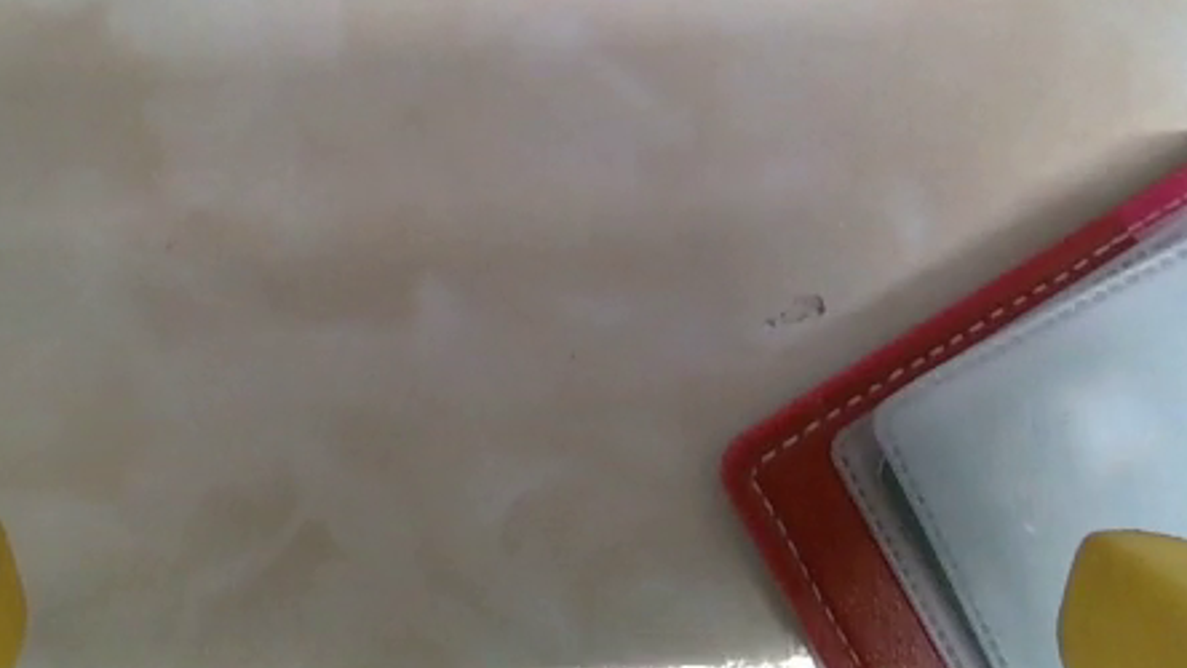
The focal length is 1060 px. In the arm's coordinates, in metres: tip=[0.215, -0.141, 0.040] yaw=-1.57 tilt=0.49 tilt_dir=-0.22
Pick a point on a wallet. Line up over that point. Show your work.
Wallet: pixel (1182, 372)
Going straight down, the gripper lands at: (510, 490)
Gap right in the picture ≈ 0.084 m
Gap up in the picture ≈ 0.013 m
Picture right, in the arm's axes = (cos(yaw), sin(yaw)) = (cos(-1.57), sin(-1.57)) = (0.001, -1.000)
Picture up, in the arm's axes = (-sin(yaw), cos(yaw)) = (1.000, 0.001)
Move = gap right · picture right + gap up · picture up = 0.084 · (0.001, -1.000) + 0.013 · (1.000, 0.001) = (0.013, -0.084) m
Target = tip + move = (0.215, -0.141) + (0.013, -0.084) = (0.228, -0.225) m
Distance to move = √(0.013² + (-0.084)²) = 0.085 m
Lined up already (within 0.02 m)? 0.085 ≥ 0.02, so no
